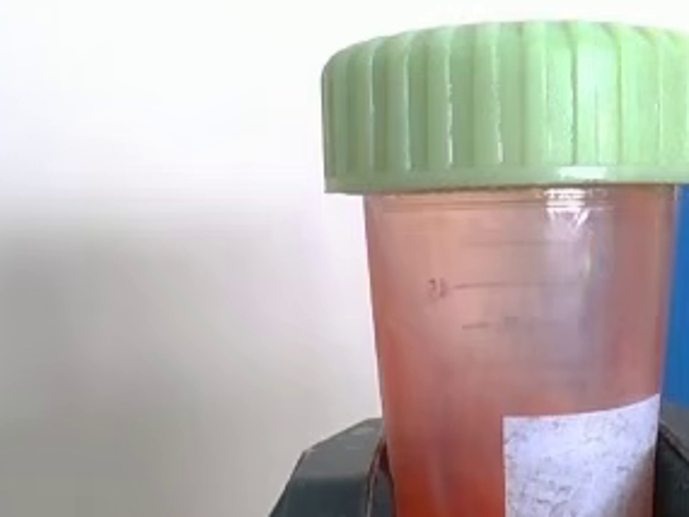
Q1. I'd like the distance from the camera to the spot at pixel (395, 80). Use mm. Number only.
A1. 73

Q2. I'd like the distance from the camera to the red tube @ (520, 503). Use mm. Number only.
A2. 74

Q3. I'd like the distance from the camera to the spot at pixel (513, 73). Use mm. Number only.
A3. 69

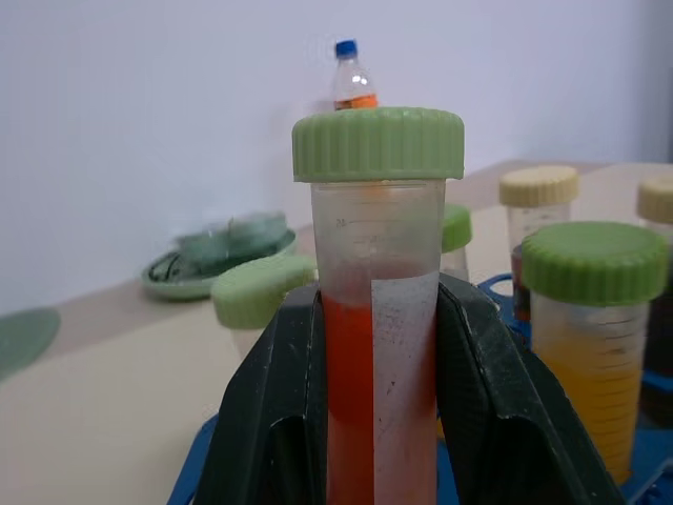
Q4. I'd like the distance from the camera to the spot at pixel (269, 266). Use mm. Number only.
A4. 136

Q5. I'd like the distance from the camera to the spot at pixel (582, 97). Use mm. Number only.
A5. 860

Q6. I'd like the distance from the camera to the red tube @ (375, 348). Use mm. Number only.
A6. 78

